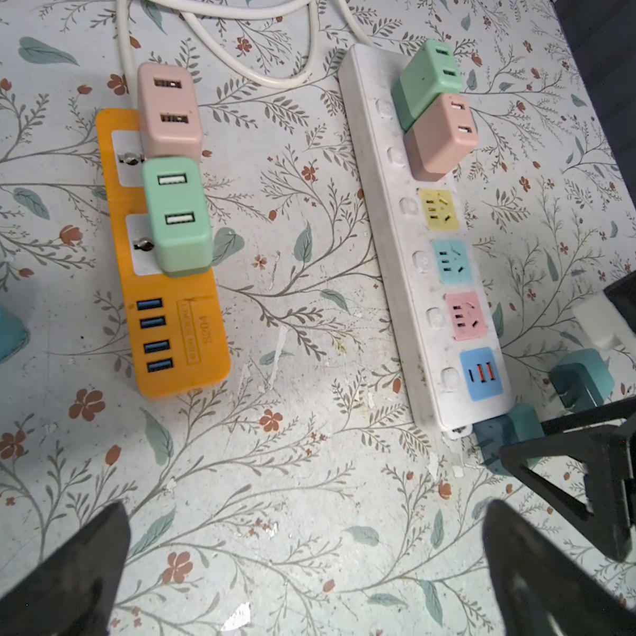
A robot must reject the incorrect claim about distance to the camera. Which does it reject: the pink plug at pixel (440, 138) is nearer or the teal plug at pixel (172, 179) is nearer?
The pink plug is nearer

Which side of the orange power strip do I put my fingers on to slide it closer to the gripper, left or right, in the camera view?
Left

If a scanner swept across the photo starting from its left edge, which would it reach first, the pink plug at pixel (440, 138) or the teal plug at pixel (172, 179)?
The teal plug

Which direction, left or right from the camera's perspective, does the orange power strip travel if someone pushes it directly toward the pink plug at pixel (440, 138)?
Right

